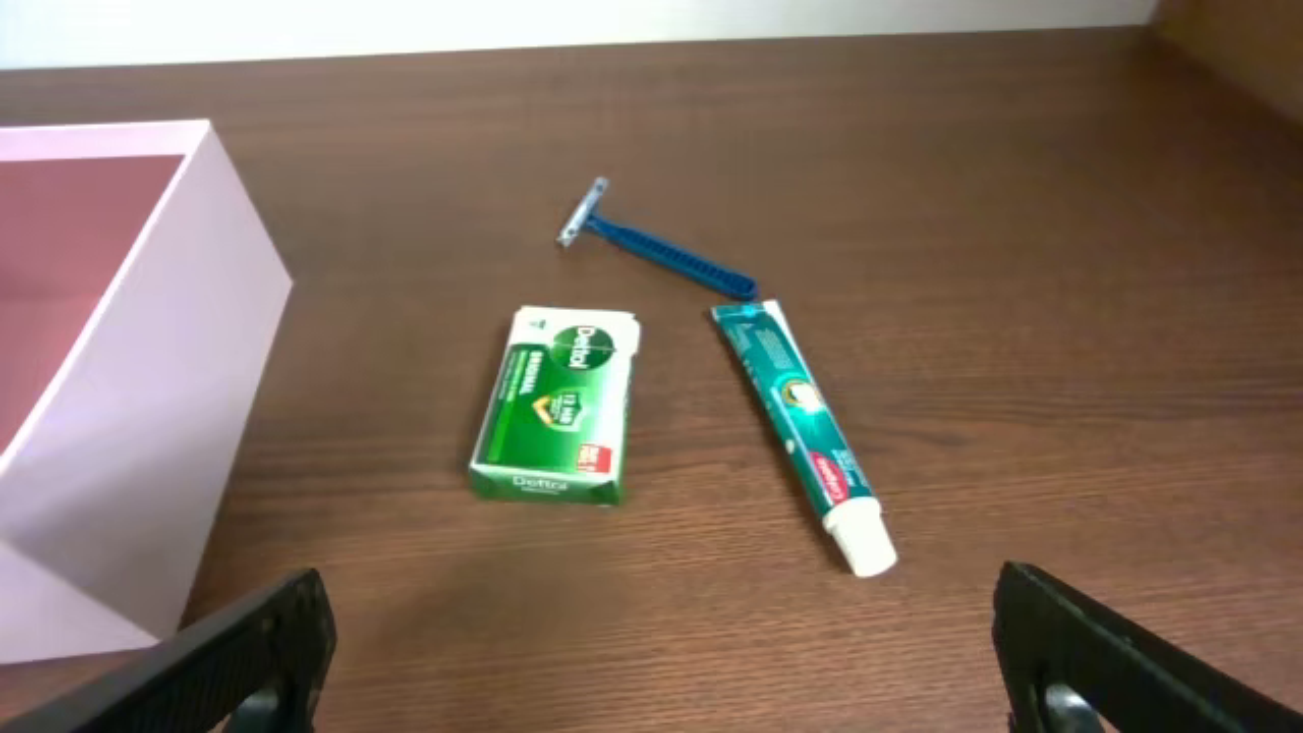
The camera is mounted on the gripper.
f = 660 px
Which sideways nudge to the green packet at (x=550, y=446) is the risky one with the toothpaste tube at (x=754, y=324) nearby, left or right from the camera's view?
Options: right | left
right
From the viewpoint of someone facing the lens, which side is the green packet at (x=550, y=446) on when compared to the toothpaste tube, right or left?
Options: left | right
right
